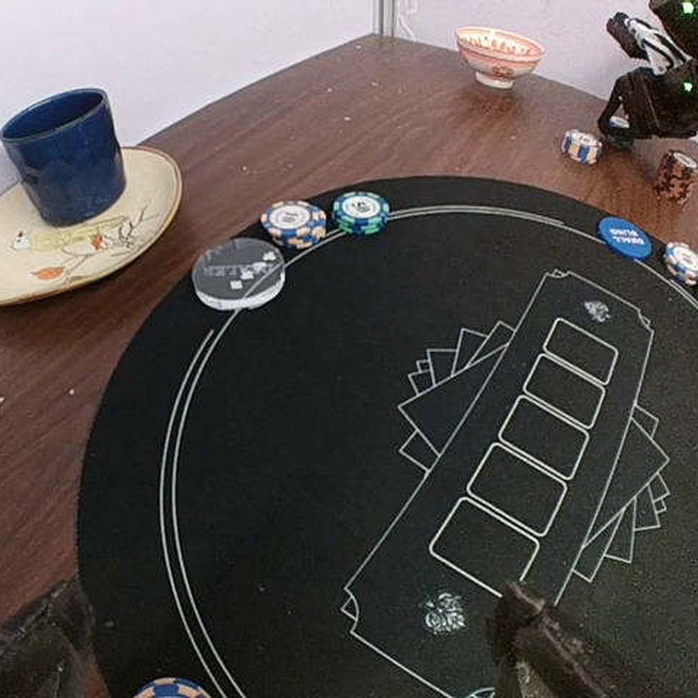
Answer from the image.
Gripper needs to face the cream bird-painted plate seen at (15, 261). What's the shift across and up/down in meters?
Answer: Left 0.217 m and up 0.020 m
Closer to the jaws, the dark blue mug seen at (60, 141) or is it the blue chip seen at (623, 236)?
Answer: The dark blue mug
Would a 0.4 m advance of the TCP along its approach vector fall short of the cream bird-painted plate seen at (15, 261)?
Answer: No
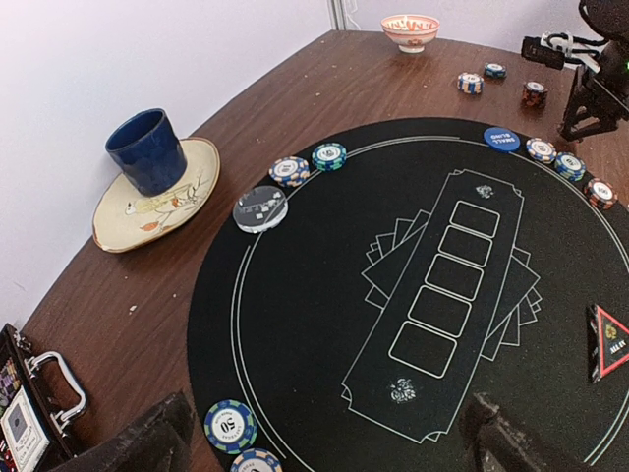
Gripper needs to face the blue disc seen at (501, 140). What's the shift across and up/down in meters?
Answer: Right 0.217 m and up 0.060 m
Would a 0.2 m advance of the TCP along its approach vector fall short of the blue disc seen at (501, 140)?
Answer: Yes
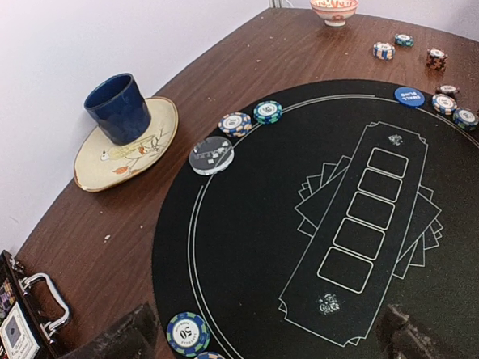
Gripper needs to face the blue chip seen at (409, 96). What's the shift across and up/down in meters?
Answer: Right 0.214 m and up 0.059 m
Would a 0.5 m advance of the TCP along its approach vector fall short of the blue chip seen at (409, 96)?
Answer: No
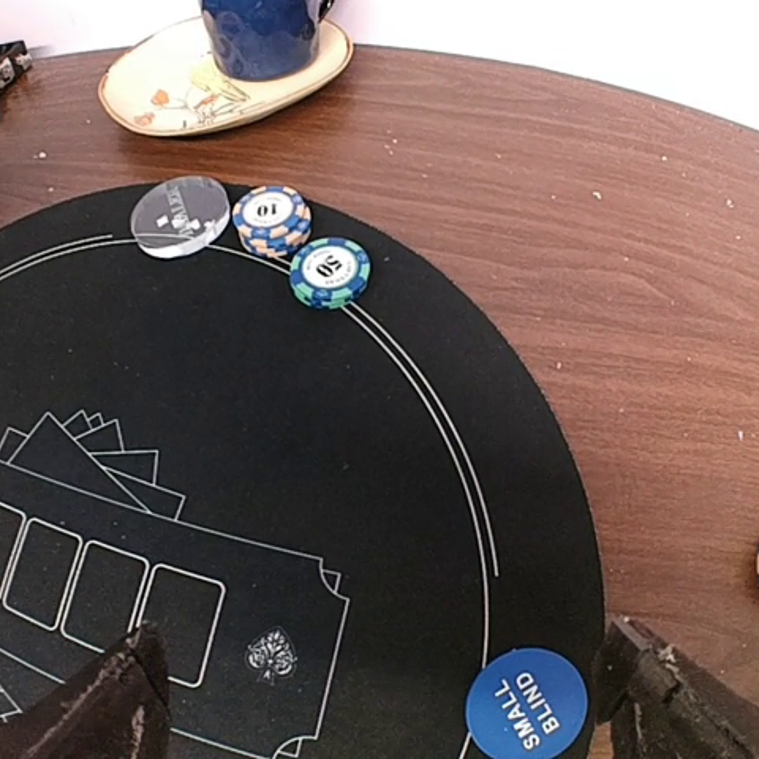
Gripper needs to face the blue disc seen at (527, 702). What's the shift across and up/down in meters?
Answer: Right 0.055 m and down 0.097 m
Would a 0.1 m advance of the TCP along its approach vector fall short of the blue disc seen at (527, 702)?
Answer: No
